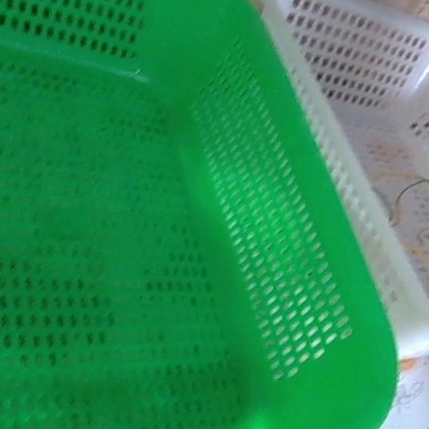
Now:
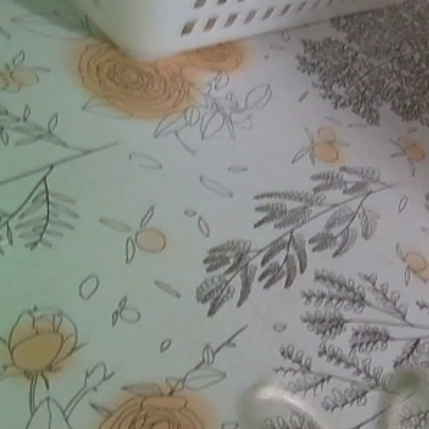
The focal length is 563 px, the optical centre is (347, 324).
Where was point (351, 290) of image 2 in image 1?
out of view
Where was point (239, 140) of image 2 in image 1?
[401, 415]
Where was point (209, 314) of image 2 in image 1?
out of view
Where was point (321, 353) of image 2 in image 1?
out of view
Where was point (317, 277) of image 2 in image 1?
out of view
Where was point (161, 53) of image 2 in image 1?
hidden
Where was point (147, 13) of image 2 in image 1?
hidden
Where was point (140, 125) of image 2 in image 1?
hidden
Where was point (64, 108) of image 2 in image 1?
hidden
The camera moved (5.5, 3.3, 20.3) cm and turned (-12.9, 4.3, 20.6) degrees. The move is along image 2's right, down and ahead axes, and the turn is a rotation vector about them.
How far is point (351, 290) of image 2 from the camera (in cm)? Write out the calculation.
Match in image 1: out of view, so can't triangulate
Depth by eye ≈ 19.9 cm
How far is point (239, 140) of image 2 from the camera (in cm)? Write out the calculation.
Match in image 1: (401, 415)
Lens distortion: small
With the camera's turn undone = (401, 415) rotated by (12.9, -4.3, -20.6) degrees = (365, 273)
Shift in y = 273 - 140 = 133 px
Pixels from centre = 273 - 324 = -51 px
Depth = (focal length · move down - pixels from centre · move ahead) / shift = (563 · 3.3 - (-51) · 20.3) / 133 = (1857.9 - (-1035.3)) / 133 = 2893.2 / 133 = 21.8 cm
